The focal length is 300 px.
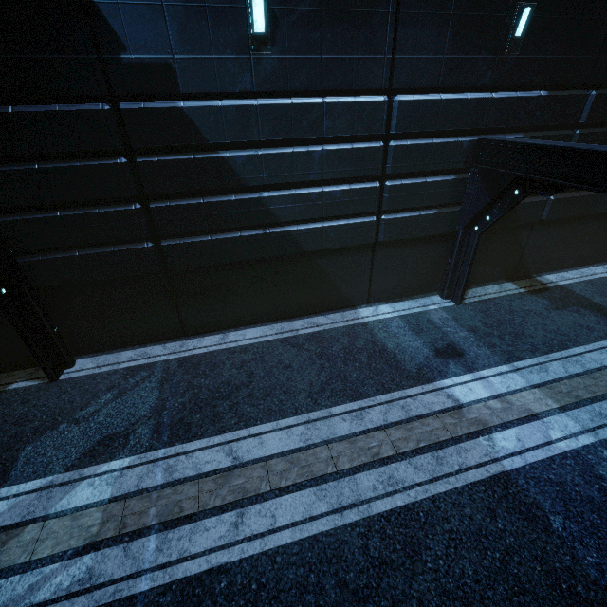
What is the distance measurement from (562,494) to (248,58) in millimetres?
10055

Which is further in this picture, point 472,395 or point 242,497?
point 472,395

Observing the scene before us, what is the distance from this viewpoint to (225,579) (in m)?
4.42

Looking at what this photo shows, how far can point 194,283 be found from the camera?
840cm

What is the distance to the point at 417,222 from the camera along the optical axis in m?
8.99

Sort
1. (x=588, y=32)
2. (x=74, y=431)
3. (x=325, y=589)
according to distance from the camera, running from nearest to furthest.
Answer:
(x=325, y=589), (x=74, y=431), (x=588, y=32)

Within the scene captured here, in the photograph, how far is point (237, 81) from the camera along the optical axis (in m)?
6.34

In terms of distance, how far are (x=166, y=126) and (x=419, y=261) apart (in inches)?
314

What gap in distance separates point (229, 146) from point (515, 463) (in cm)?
877

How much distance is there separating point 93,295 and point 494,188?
35.3 feet

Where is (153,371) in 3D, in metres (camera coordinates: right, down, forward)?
(-3.98, 1.80, 8.04)

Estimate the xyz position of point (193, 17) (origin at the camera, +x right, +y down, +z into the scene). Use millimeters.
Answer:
(-2069, -5355, 5684)

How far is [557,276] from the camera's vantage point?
38.4 feet

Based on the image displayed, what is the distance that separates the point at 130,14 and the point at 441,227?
8761mm

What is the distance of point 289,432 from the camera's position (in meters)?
6.41

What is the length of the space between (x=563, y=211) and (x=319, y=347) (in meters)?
9.56

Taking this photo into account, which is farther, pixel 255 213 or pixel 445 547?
pixel 255 213

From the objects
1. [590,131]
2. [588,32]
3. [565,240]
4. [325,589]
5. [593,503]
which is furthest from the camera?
[565,240]

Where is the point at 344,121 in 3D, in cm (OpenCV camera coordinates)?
(96, -424, 708)

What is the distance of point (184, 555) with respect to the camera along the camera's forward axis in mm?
4676

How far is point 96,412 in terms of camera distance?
698 cm

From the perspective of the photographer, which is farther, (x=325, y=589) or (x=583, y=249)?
(x=583, y=249)

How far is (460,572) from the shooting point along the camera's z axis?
441 cm
